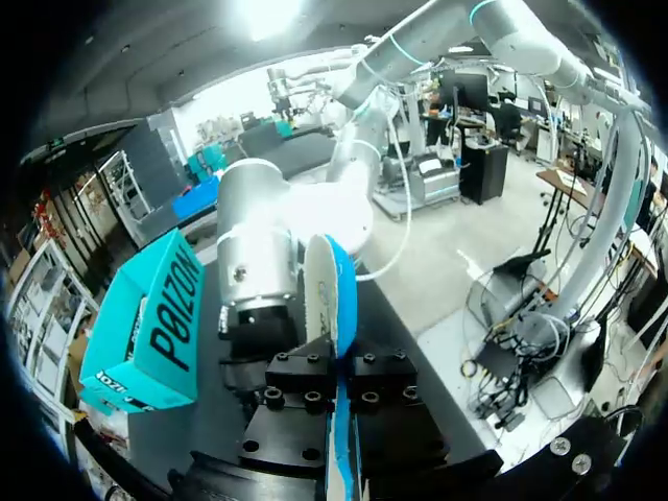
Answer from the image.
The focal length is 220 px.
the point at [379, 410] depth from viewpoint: 6.3 cm
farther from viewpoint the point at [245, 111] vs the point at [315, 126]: the point at [245, 111]
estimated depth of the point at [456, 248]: 140.7 cm
